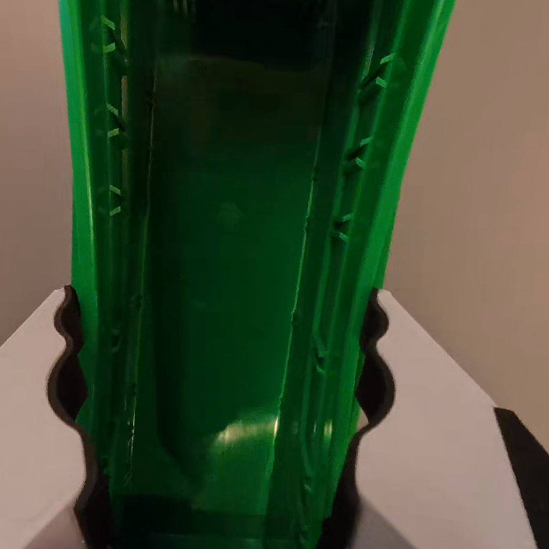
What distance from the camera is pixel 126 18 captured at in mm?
163

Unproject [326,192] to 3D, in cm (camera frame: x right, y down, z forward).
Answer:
(1.8, -3.0, 18.9)

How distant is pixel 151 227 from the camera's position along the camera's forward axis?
19.6 cm

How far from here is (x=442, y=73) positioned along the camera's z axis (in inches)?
11.50

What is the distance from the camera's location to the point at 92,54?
129 millimetres

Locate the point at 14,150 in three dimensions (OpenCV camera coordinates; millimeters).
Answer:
(-147, -67, 256)

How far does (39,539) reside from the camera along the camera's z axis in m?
0.057

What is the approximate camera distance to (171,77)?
0.638ft

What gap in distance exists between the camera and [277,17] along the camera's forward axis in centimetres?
20.0

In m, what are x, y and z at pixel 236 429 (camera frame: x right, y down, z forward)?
(-0.019, 0.073, 0.209)

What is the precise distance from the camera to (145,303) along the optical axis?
19.6cm

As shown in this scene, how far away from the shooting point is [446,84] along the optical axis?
29.3cm
